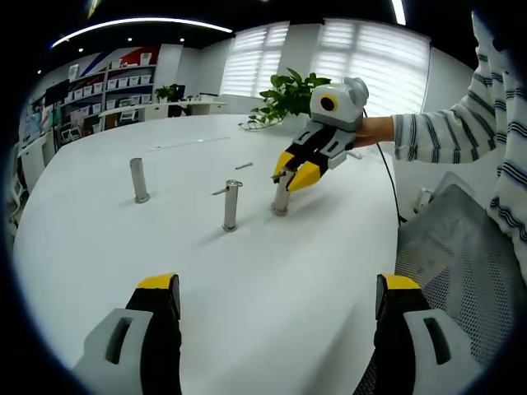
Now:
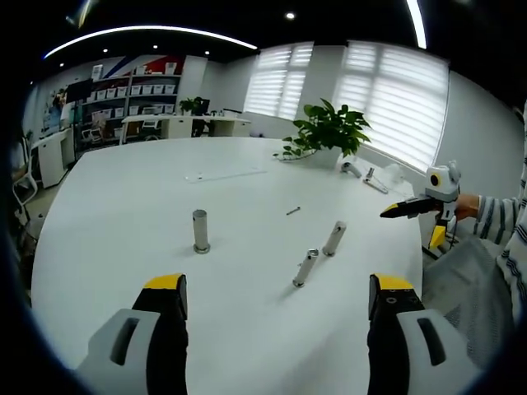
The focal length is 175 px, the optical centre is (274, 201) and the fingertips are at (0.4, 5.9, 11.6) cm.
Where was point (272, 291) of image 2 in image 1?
[201, 233]
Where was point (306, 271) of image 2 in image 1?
[232, 209]
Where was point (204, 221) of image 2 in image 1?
[140, 167]
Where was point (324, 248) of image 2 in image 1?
[273, 204]
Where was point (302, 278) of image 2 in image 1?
[231, 220]
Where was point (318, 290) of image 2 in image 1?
[255, 237]
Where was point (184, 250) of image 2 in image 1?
[126, 202]
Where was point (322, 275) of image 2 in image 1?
[266, 227]
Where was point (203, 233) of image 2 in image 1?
[140, 179]
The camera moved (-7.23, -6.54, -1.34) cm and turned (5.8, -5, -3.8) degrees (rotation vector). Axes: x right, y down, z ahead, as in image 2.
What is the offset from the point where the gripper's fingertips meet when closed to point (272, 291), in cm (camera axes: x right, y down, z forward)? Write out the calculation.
Match in image 1: (201, 233)
Lens distortion: too large to triangulate
Estimated depth ≈ 20.6 cm
Right of the camera ≈ -0.4 cm
Down from the camera ≈ 11.8 cm
From the fingertips = (right, down, depth) − fingertips = (-0.4, 11.8, 20.6) − (0.4, 5.9, 11.6) = (-0.8, 5.9, 9.0) cm
Would the fingertips close on that exact spot? no
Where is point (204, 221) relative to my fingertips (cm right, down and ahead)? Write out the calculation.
Match in image 1: (140, 167)
Lens distortion: too large to triangulate
Estimated depth ≈ 21.7 cm
Right of the camera ≈ -9.3 cm
Down from the camera ≈ 2.7 cm
From the fingertips = (right, down, depth) − fingertips = (-9.3, 2.7, 21.7) − (0.4, 5.9, 11.6) = (-9.7, -3.2, 10.1) cm
Would the fingertips close on that exact spot? no
